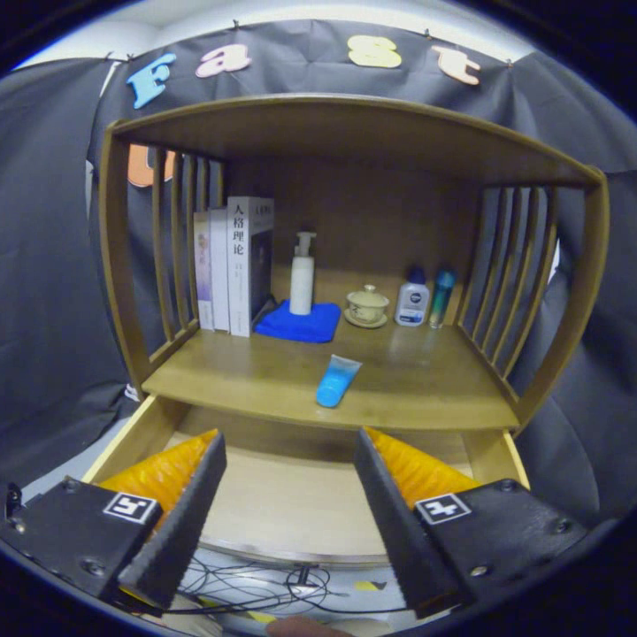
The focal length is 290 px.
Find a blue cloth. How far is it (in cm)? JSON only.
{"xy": [310, 328], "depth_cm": 48.9}
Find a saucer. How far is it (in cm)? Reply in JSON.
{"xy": [349, 317], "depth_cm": 55.1}
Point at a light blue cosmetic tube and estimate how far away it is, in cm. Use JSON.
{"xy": [341, 368], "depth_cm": 37.1}
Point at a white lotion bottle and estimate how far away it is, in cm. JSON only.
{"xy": [302, 262], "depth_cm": 52.7}
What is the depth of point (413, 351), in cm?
45.4
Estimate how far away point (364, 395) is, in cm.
34.8
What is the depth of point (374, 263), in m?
0.54
